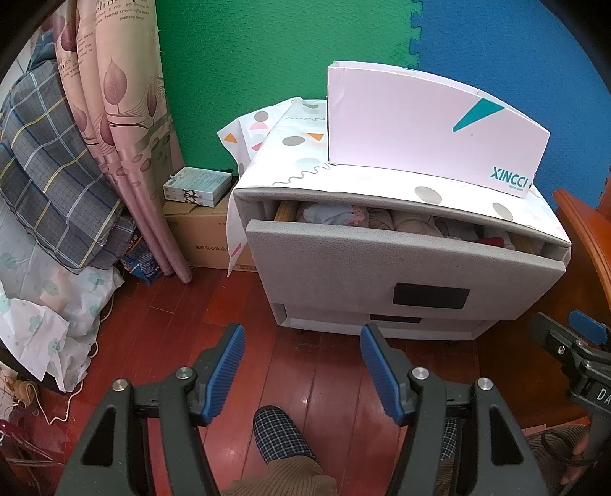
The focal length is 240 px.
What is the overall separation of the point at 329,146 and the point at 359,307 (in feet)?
0.69

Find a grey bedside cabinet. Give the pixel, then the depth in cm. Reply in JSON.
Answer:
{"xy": [401, 274], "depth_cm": 24.3}

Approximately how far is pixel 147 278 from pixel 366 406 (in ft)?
2.64

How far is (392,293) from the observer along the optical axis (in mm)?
273

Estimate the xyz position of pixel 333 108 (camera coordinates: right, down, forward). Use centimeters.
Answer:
(3.2, -15.6, 20.0)

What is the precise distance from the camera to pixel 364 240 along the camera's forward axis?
21.6 centimetres

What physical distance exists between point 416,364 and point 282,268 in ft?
1.58

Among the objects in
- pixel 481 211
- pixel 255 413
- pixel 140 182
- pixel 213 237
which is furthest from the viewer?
pixel 213 237

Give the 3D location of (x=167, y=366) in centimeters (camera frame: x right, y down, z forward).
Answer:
(-38.5, 29.9, 54.7)

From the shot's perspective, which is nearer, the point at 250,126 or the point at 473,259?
the point at 473,259

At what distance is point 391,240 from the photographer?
0.21 meters

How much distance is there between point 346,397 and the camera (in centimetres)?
48.8

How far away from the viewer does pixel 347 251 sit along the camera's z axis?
0.23 metres

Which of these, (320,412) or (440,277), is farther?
(320,412)

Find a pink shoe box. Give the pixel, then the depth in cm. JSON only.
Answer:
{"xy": [428, 129], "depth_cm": 19.4}

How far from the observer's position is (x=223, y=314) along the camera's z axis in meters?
0.65

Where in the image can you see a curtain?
[114,114]

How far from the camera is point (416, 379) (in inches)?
2.67

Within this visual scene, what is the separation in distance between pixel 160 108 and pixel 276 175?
47.4 centimetres

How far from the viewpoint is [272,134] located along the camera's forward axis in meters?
0.32
